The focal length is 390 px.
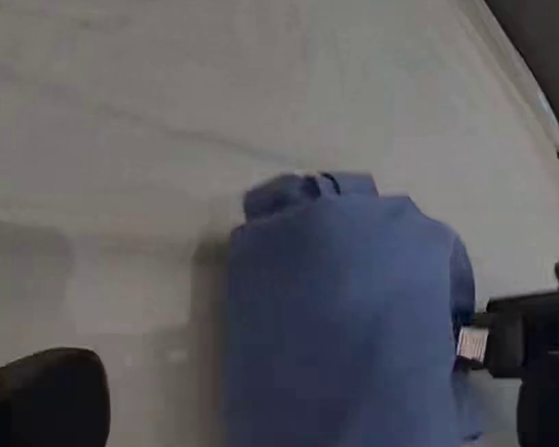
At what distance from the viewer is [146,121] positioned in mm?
179

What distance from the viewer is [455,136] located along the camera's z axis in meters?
0.340

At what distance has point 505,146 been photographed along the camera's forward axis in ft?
1.338

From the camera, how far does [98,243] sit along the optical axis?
5.92 inches

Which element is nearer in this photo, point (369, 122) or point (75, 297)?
point (75, 297)

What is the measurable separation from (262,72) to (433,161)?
162 mm

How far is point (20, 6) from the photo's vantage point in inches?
6.09

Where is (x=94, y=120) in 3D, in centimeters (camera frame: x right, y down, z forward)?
(-8.6, -4.5, 16.4)

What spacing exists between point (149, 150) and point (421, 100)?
25.7 cm

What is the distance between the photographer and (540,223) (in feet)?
1.293

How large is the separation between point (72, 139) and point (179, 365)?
106 mm

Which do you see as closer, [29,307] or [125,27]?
[29,307]

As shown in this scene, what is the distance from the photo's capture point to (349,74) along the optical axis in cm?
28.0

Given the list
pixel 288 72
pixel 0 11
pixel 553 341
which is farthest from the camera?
pixel 288 72

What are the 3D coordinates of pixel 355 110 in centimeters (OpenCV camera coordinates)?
(5.5, -8.1, 26.8)

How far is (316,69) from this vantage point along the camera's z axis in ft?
0.860

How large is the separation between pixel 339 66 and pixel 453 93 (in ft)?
0.565

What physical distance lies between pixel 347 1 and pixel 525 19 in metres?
0.812

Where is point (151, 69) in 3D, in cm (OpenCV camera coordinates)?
(-7.0, -7.9, 18.9)

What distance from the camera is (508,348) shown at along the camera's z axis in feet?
0.635

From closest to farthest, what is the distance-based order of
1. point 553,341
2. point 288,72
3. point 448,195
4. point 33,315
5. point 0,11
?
point 33,315, point 0,11, point 553,341, point 288,72, point 448,195

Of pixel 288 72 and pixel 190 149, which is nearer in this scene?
pixel 190 149

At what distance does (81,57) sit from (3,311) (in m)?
0.125
